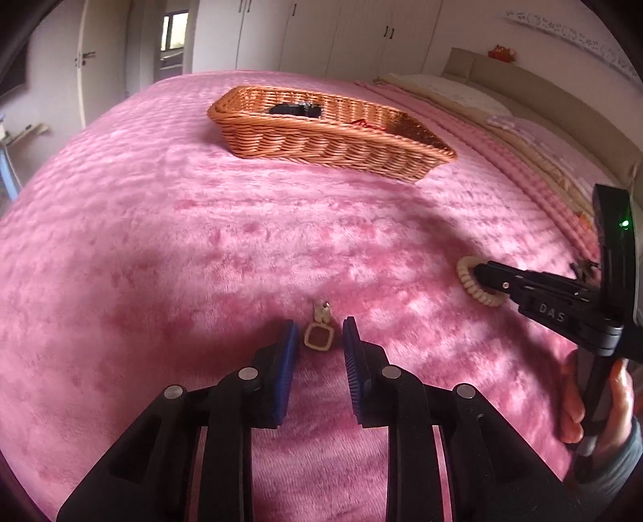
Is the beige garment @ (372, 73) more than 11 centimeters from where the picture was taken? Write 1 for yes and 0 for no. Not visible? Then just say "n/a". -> n/a
At what distance from the camera does the wicker basket @ (322, 141) appear (cm)? Not visible? Then just say "n/a". -> 23.1 centimeters
At which pixel can you see the small square pendant, and how far away, in cm? Not visible? Then just say "n/a". -> (318, 340), 12.3 centimeters
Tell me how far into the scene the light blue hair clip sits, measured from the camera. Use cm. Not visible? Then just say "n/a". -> n/a
